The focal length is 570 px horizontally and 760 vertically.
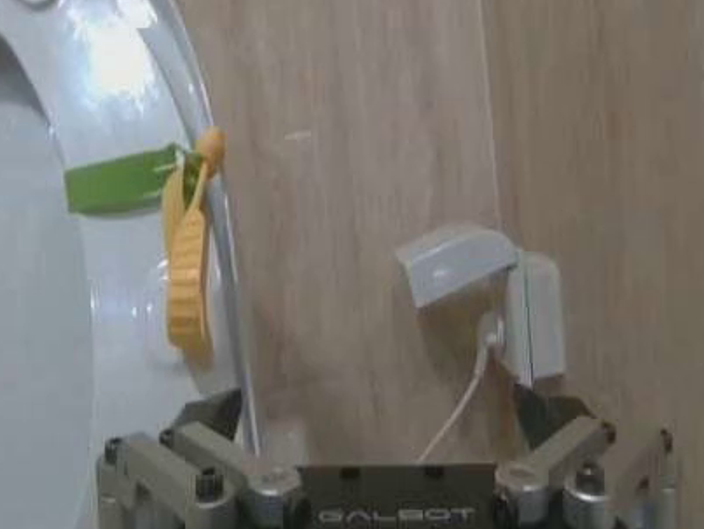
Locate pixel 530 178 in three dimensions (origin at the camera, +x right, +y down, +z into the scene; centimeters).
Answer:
(18.0, -6.5, 56.9)

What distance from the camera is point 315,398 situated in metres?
0.639

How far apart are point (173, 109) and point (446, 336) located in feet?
1.329

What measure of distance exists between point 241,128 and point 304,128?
0.229 ft

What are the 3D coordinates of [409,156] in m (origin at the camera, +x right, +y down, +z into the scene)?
(0.066, -0.093, 0.645)

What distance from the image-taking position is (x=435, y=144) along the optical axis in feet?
2.126

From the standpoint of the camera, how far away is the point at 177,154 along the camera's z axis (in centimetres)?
31.4

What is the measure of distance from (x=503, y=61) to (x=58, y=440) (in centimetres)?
49.3

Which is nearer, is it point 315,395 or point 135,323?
point 135,323

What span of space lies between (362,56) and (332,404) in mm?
297

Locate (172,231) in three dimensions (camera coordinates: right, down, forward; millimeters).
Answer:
(-97, -14, 305)

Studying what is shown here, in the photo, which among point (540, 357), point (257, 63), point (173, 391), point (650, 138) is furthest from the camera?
point (257, 63)

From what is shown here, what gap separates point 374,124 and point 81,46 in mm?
358

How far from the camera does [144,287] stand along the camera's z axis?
31.3cm

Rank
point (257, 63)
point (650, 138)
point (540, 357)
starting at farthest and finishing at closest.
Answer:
point (257, 63) > point (540, 357) > point (650, 138)

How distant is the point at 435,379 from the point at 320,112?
0.861ft

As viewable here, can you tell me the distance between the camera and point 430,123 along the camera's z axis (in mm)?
647

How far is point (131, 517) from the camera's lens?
0.152 metres

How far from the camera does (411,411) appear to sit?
2.125 feet

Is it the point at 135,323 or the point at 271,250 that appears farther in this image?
the point at 271,250

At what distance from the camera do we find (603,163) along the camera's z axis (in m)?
0.433

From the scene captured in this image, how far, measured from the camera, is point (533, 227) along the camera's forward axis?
0.570 metres

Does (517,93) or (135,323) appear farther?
(517,93)
